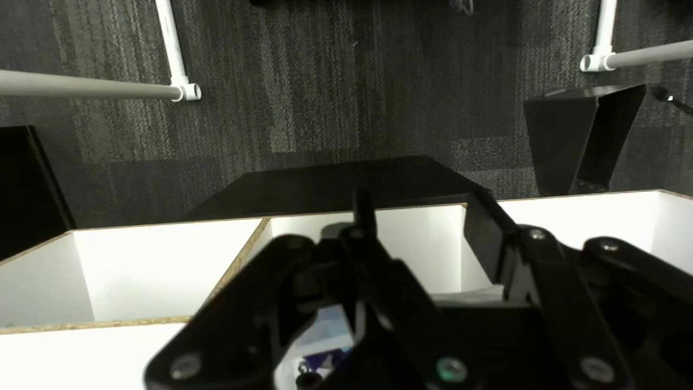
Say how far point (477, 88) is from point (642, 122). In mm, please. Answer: 463 mm.
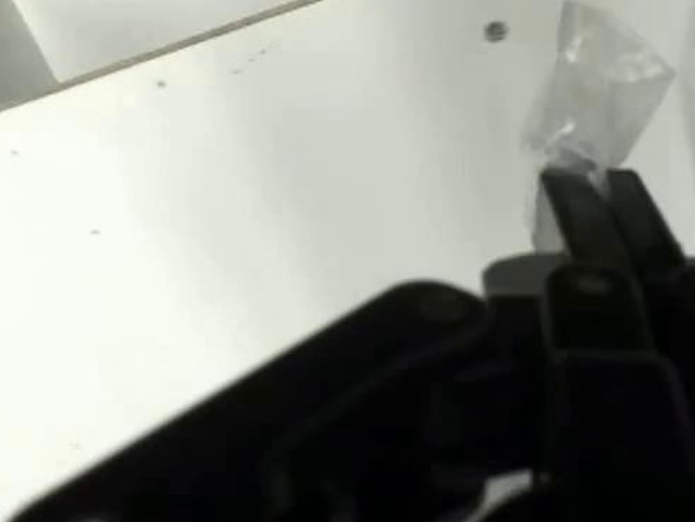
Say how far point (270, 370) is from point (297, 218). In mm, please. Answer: 316 mm.
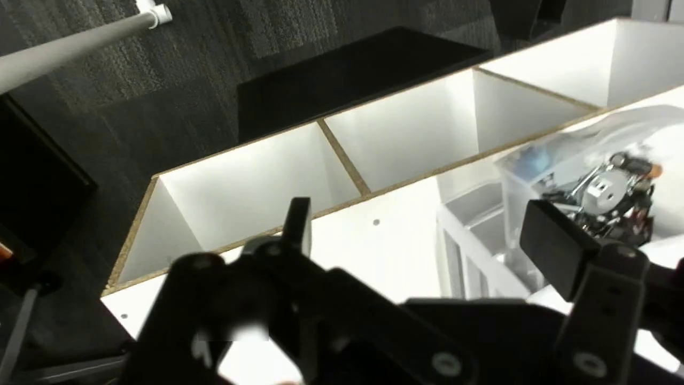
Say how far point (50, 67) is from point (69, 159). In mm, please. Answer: 693 mm.
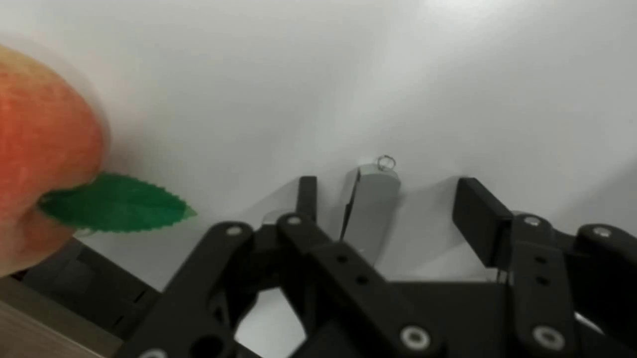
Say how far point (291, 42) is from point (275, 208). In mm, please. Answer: 71 mm.
